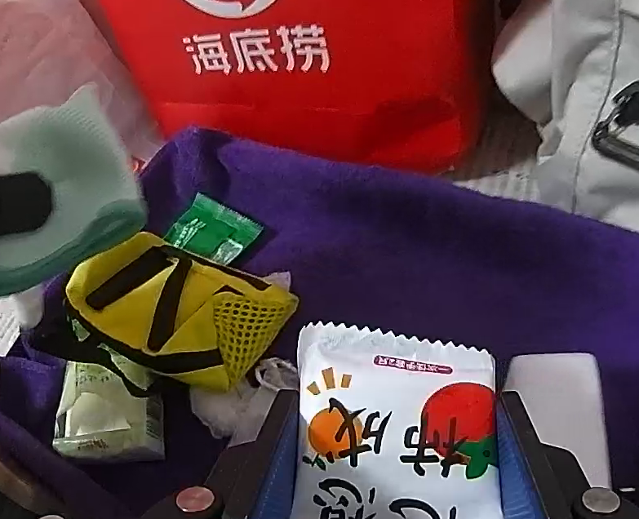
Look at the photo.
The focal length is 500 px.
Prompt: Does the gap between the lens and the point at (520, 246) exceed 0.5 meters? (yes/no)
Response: no

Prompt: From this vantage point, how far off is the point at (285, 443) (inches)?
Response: Estimated at 3.9 inches.

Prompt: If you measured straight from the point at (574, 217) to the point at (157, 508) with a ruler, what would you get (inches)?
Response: Approximately 8.1 inches.

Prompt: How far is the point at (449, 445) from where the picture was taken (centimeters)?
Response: Looks like 10.1 centimeters.

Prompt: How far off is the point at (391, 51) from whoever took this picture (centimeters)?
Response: That's 23.2 centimeters.

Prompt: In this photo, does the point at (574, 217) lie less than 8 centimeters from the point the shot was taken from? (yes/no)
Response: no

